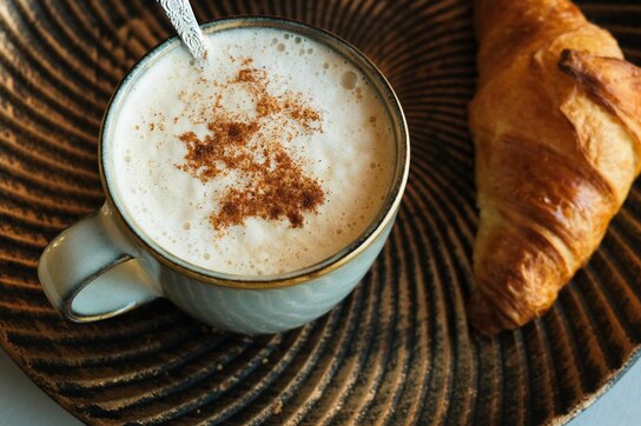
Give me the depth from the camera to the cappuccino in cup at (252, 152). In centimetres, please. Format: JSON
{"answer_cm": 38.0}
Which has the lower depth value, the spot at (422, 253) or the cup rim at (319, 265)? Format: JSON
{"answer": "cup rim at (319, 265)"}
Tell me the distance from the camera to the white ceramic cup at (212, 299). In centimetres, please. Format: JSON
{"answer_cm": 36.8}
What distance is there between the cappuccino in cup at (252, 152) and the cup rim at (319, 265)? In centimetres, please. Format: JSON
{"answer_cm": 4.7}
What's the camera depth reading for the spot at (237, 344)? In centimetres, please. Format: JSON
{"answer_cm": 40.9}
